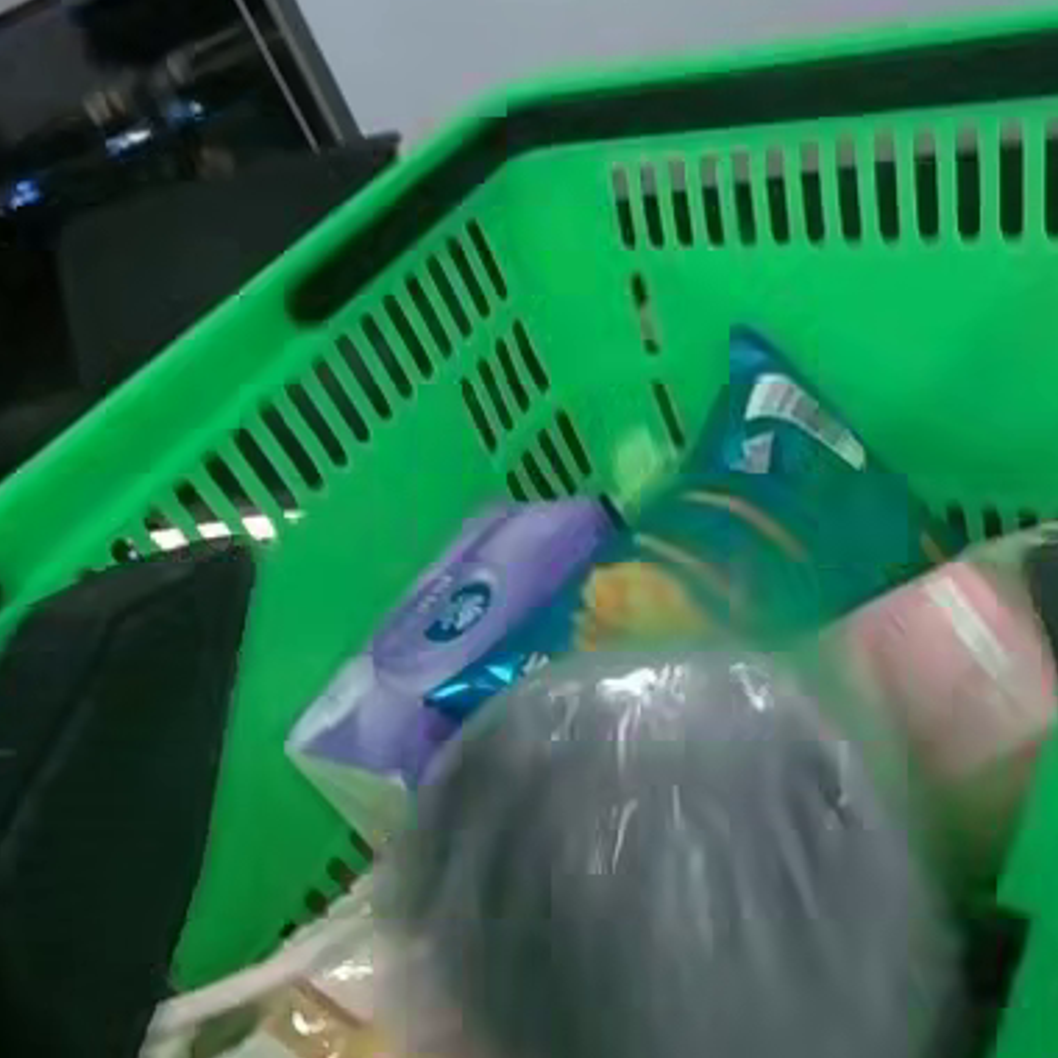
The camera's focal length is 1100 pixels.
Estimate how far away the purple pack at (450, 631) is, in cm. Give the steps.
Physical span ≈ 9.8 cm
Edges: (329, 800), (542, 504)
Span in the image = √((542 − 329)² + (800 − 504)²) = 365 px
Distance from the camera = focal length × physical span ÷ span in the image = 1100 × 9.8 ÷ 365 = 29.5 cm
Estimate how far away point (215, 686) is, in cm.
9.2
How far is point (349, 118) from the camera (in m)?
0.94
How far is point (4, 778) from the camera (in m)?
0.06
